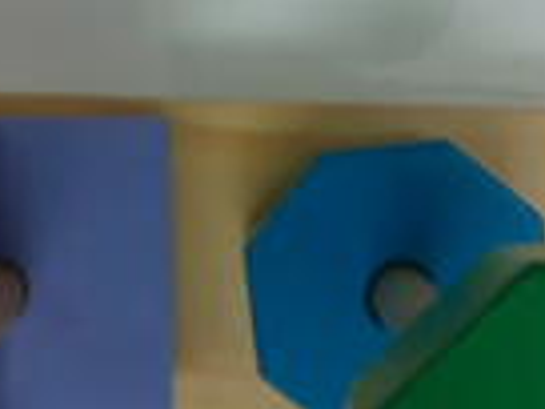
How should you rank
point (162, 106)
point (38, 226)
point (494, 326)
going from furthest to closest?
point (162, 106)
point (38, 226)
point (494, 326)

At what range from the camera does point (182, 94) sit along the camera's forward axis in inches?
12.70

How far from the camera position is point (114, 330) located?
10.90 inches

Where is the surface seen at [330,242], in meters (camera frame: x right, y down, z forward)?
(0.013, 0.009, 0.277)

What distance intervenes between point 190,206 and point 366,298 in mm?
54

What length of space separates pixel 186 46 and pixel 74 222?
0.225 ft

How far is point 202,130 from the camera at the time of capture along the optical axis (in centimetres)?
30.4

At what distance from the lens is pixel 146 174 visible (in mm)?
275

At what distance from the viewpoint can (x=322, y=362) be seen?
28.0 centimetres

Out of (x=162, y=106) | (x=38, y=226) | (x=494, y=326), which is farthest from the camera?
(x=162, y=106)

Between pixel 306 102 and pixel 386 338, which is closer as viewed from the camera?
pixel 386 338

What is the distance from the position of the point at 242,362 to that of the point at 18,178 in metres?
0.076

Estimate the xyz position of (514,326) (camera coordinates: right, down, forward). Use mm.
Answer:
(21, 11, 107)

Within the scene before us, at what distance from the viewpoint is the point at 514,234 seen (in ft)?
0.913

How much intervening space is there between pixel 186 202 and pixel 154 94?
34 mm

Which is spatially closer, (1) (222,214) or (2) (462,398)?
(2) (462,398)

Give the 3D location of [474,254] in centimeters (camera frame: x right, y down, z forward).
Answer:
(4.6, 1.1, 27.8)

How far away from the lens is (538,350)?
4.23 inches

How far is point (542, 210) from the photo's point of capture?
313 mm

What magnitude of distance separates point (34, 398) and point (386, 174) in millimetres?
93

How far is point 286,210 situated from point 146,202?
3.1cm

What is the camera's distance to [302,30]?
32.2cm
